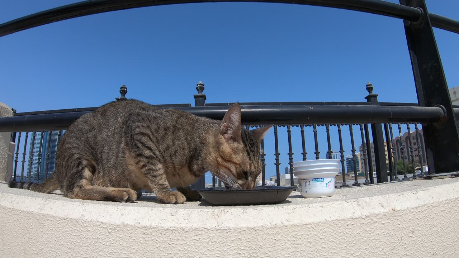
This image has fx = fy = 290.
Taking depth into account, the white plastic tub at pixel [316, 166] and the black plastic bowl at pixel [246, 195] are 231 mm apart.
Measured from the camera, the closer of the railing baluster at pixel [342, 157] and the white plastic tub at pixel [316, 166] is the white plastic tub.
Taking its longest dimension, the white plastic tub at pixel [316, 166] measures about 122 mm.
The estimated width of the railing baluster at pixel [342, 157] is 23 mm.
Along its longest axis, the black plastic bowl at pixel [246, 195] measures 206 mm.
